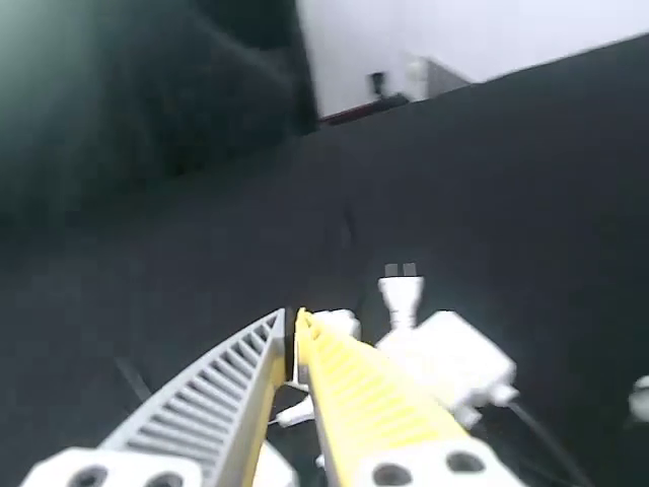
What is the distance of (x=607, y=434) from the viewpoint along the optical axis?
228 mm

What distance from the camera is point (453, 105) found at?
48.0 cm

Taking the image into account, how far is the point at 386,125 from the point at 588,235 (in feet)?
0.725

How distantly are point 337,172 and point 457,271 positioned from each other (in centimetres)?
15.7

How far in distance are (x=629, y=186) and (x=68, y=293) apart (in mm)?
444

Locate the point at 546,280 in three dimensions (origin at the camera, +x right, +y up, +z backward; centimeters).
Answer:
(15.1, -2.8, -30.2)

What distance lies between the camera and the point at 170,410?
87mm

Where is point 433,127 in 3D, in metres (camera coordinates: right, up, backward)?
(0.119, 0.109, -0.456)

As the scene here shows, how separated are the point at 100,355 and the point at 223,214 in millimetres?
152

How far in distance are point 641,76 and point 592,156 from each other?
0.155 metres

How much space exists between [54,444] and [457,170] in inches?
13.96

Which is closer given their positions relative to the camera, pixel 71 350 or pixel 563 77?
pixel 71 350

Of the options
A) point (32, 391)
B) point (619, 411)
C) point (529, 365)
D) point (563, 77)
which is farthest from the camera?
point (563, 77)

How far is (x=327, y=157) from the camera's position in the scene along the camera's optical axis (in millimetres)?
447

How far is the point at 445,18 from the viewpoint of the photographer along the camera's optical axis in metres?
1.156

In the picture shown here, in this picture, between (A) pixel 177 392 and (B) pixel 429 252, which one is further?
(B) pixel 429 252

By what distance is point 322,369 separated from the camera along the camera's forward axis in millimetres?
102

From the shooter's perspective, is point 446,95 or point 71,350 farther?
point 446,95

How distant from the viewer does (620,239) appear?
316mm

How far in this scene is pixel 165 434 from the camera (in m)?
0.080

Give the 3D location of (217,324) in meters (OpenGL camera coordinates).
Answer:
(-0.066, -0.060, -0.320)

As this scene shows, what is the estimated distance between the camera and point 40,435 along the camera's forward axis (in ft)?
0.921

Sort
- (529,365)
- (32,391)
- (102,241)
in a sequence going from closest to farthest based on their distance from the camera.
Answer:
(529,365) < (32,391) < (102,241)
